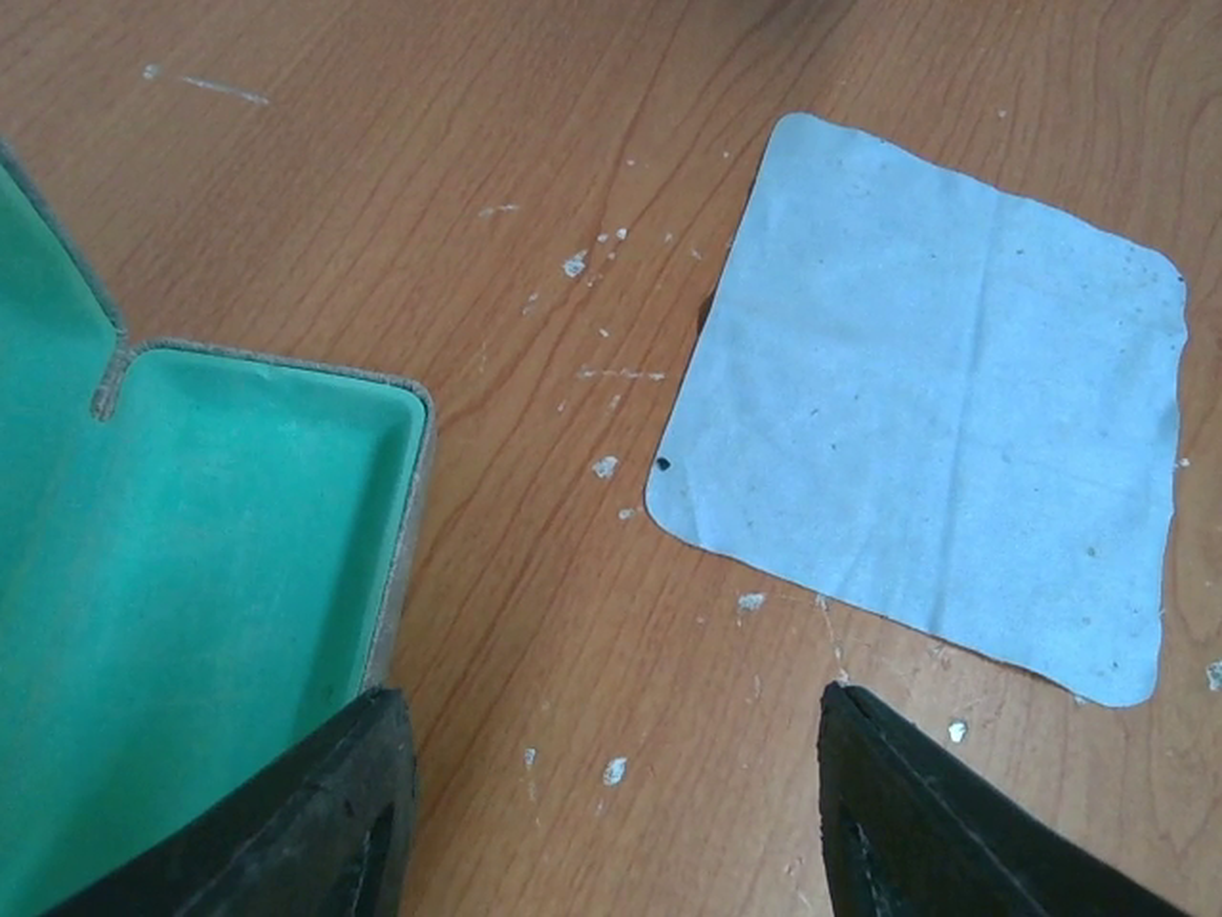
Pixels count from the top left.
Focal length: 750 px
[request] How wide is the light blue cloth, so I know how far to open the claw?
A. 13.4cm B. 7.7cm
[reply] A
[request] Please report the distance between the lens and the light blue cloth.
A. 122.4cm B. 19.6cm C. 66.4cm D. 36.0cm
[reply] B
